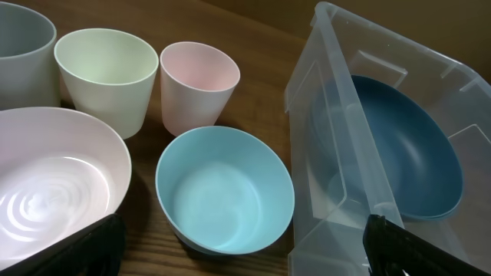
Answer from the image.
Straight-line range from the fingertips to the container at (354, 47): 34.9 centimetres.
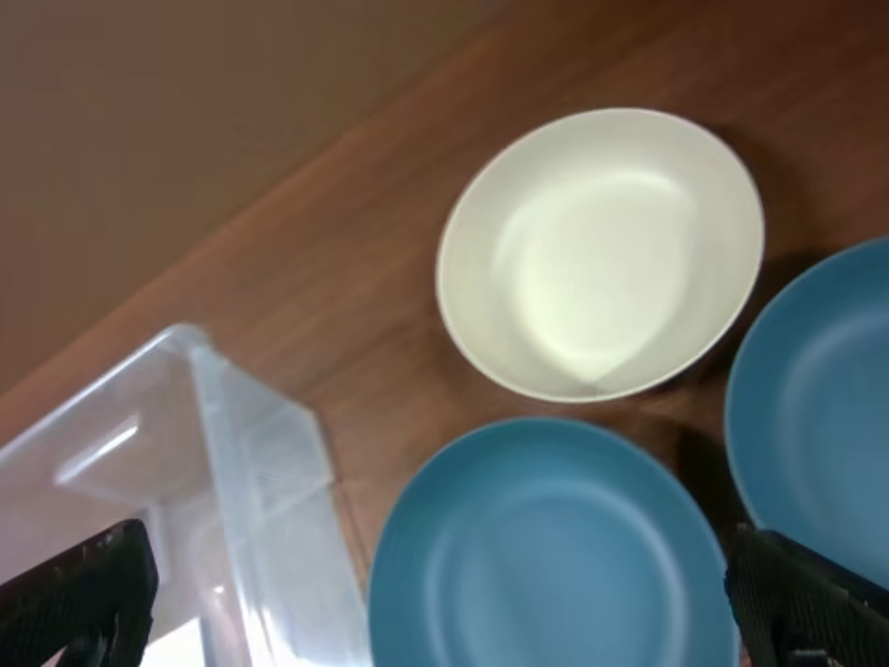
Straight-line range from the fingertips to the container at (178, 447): 42.6 centimetres.
